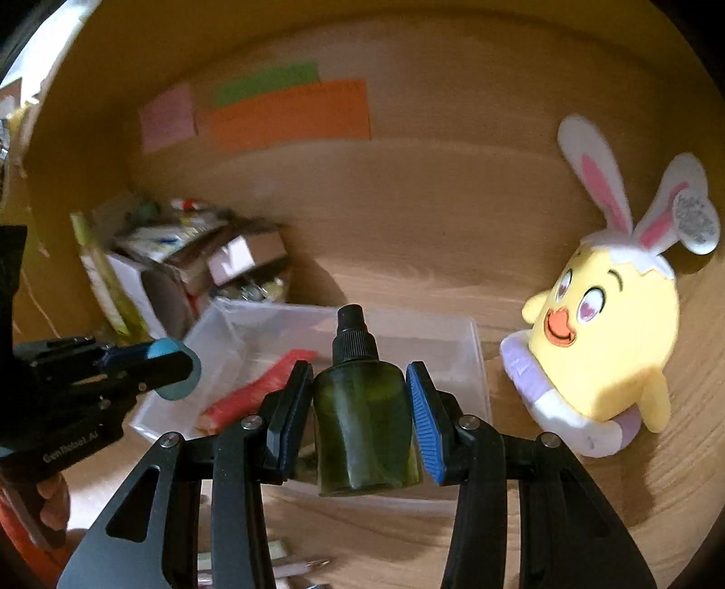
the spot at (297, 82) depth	21.7 cm
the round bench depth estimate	not in view
